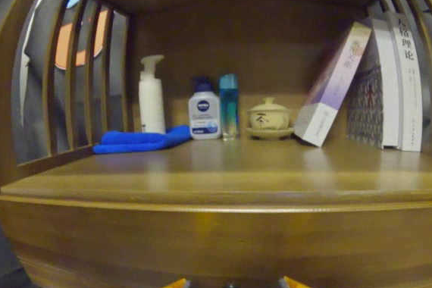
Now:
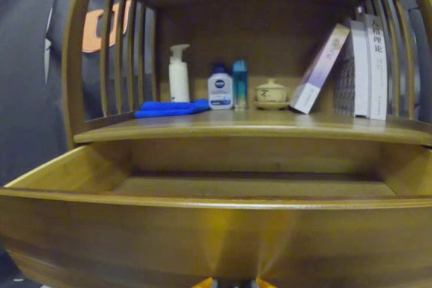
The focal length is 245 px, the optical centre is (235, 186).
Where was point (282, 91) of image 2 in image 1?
[283, 114]
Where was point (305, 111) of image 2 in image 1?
[316, 144]
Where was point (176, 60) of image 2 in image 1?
[148, 76]
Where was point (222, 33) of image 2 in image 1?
[206, 41]
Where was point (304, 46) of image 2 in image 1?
[310, 54]
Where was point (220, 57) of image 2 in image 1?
[205, 71]
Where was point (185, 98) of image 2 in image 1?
[158, 125]
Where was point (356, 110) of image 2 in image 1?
[385, 139]
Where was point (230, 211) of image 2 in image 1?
moved
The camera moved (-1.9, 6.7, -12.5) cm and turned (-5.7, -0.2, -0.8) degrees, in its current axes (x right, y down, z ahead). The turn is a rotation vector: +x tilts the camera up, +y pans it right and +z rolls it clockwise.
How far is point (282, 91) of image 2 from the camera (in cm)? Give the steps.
Match in image 1: (283, 114)
Lens distortion: too large to triangulate
Depth by eye ≈ 49.3 cm
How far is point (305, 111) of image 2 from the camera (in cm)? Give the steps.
Match in image 1: (316, 144)
Lens distortion: too large to triangulate
Depth by eye ≈ 43.0 cm
